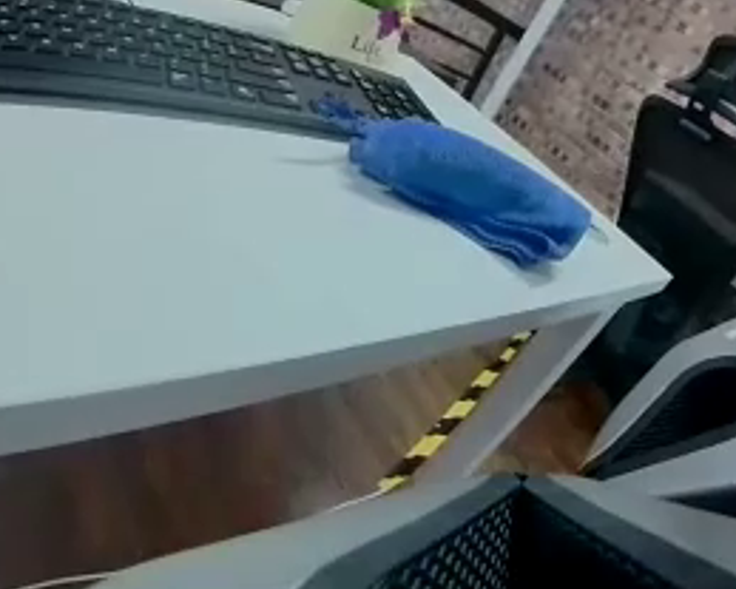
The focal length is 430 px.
> How far is the spot at pixel column 558, row 32 from me, looking through this camera?
79.6 inches.
> How much distance separates the camera from the spot at pixel column 336, row 101?
12.3 inches.
> What depth would a depth sensor at the camera report for the spot at pixel column 117, row 217?
6.7 inches.
> Next, the distance between the cloth at column 467, row 183 and the spot at pixel column 336, row 101.
5.0 inches.
> please estimate depth for the cloth at column 467, row 183
10.1 inches.
> Next, the distance between the spot at pixel column 558, row 32 and the spot at pixel column 160, row 89.
99.8 inches.
